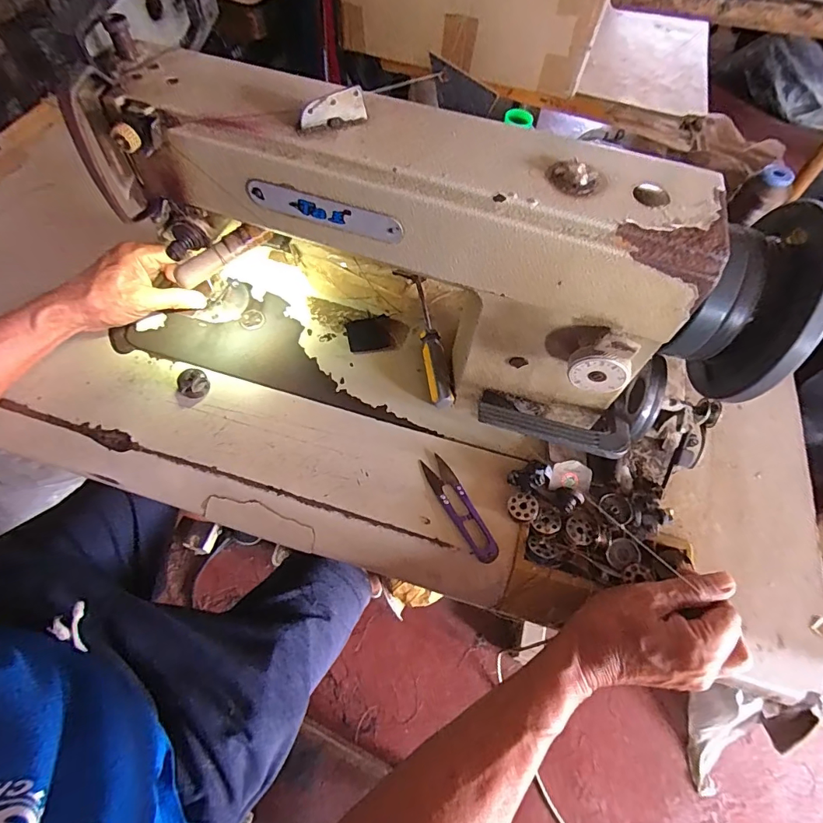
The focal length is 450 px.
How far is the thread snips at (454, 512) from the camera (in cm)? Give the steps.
Edge pixels: (434, 455), (496, 558)
True size across the line of sight ~ 10.4 cm
Size in pixels = sqrt((496 - 434)**2 + (558 - 455)**2) = 120 px
Distance = focal length * true size / size in pixels = 450 * 10.4 / 120 = 39.0 cm
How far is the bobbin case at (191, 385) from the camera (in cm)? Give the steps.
Edge pixels: (176, 383), (210, 383)
True size across the line of sight ~ 3.2 cm
Size in pixels = 210 - 176 = 34 px
Distance = focal length * true size / size in pixels = 450 * 3.2 / 34 = 42.4 cm
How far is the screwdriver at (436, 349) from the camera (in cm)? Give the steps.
Edge pixels: (419, 277), (444, 407)
True size across the line of sight ~ 13.6 cm
Size in pixels = sqrt((444 - 419)**2 + (407 - 277)**2) = 132 px
Distance = focal length * true size / size in pixels = 450 * 13.6 / 132 = 46.4 cm
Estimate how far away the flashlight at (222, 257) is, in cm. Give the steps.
Edge pixels: (175, 284), (264, 229)
True size across the line of sight ~ 8.7 cm
Size in pixels = sqrt((264 - 175)**2 + (284 - 229)**2) = 105 px
Distance = focal length * true size / size in pixels = 450 * 8.7 / 105 = 37.3 cm
